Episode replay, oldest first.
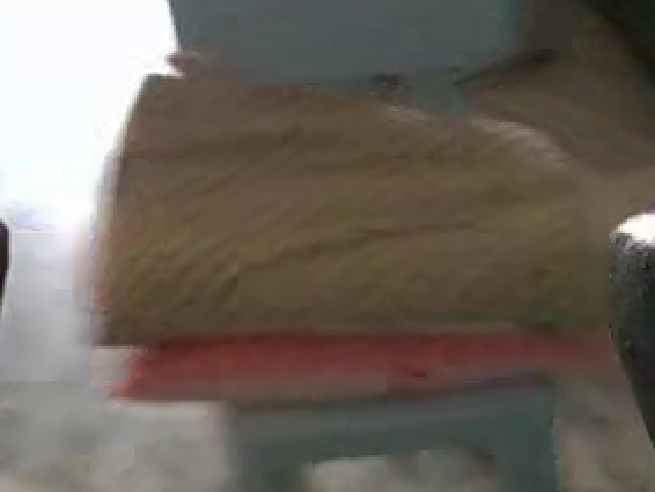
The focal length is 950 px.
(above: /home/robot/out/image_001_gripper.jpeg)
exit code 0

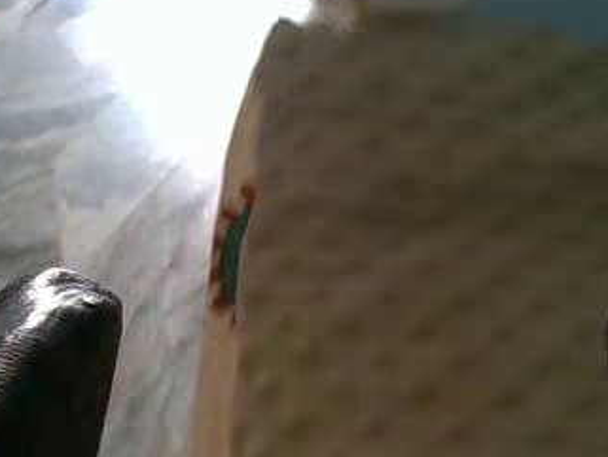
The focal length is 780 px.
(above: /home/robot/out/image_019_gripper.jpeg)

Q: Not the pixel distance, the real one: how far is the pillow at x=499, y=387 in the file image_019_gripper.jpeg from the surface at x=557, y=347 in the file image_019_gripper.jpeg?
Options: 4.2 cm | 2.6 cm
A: 2.6 cm
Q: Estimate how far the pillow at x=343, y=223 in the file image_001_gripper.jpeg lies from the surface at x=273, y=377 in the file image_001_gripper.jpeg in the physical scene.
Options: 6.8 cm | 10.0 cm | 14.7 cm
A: 14.7 cm
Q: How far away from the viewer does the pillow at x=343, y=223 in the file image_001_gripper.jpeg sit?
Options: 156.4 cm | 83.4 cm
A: 83.4 cm
